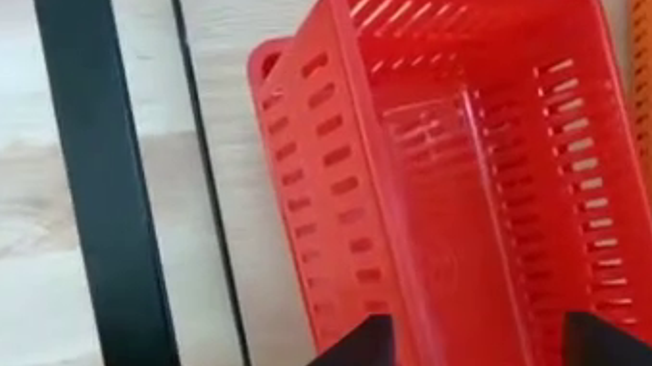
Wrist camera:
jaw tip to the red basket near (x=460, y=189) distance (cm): 16
